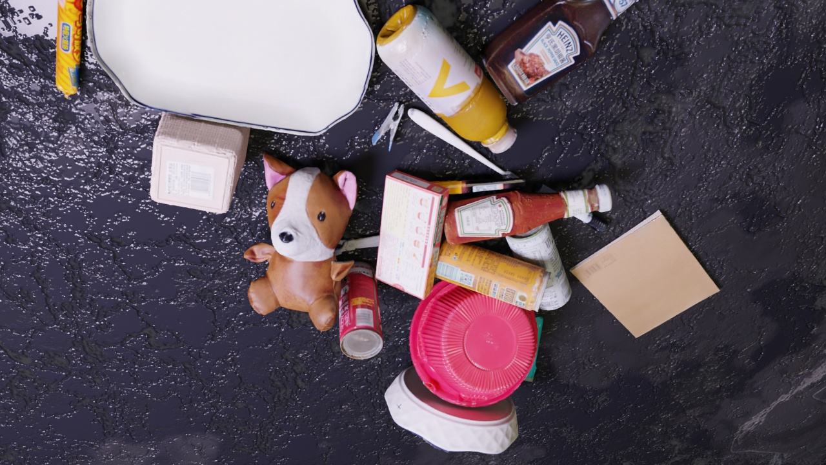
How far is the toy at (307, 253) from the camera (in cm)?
70.7
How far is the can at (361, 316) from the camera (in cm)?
77.7
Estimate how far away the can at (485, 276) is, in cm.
77.6
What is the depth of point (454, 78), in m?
0.604
